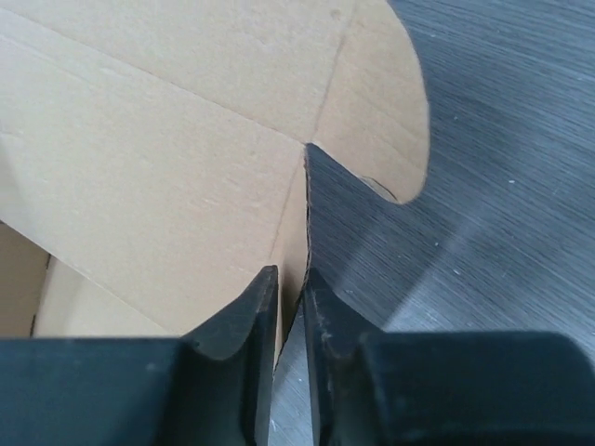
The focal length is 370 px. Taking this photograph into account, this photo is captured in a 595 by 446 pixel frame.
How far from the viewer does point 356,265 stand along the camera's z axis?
0.270 meters

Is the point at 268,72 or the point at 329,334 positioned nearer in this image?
the point at 329,334

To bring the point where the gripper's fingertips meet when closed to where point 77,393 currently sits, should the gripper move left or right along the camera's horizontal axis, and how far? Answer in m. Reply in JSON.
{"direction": "left", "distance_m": 0.017}

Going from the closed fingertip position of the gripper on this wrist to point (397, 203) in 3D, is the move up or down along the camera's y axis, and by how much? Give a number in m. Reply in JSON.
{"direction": "up", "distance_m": 0.035}

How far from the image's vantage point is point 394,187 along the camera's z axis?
0.256 meters

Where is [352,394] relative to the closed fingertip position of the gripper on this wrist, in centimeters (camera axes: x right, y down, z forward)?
(1.0, 0.4, -10.3)

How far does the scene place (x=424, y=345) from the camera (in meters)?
0.034

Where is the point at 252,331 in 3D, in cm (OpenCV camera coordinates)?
(-0.9, 2.3, 8.2)

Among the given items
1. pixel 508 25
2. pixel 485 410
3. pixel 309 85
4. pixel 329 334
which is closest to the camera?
pixel 485 410

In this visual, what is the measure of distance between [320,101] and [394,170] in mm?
74

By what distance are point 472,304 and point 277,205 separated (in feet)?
0.487

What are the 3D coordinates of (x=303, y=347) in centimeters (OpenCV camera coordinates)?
(0.9, 9.7, 29.2)

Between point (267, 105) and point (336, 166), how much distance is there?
0.072 meters

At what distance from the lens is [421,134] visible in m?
0.247

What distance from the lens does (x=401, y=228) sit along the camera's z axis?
25.3cm

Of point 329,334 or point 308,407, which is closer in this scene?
point 329,334

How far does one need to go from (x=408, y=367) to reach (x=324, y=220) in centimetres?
25.3

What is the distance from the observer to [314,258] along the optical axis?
0.288 metres

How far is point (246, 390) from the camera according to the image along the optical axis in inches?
2.39

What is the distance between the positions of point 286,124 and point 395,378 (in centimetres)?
26.1

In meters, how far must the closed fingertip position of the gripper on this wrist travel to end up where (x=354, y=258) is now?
0.131

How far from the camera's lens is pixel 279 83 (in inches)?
10.95

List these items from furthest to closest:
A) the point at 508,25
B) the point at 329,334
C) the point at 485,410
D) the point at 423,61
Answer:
1. the point at 423,61
2. the point at 508,25
3. the point at 329,334
4. the point at 485,410

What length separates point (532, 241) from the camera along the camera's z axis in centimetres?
21.3

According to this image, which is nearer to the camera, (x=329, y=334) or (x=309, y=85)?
(x=329, y=334)

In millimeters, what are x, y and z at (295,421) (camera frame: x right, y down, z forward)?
(2, 157, 294)

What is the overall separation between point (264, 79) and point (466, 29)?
144 mm
